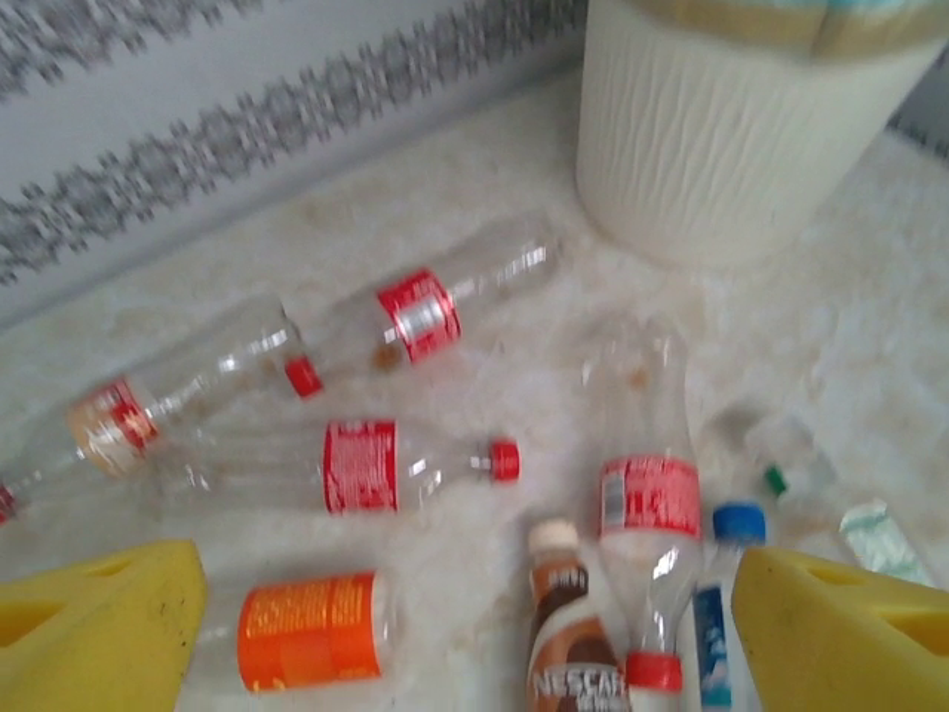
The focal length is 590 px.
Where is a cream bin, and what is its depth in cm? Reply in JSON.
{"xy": [727, 134], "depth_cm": 37.9}
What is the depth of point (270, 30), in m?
0.469
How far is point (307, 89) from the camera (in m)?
0.523
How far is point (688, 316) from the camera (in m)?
0.487
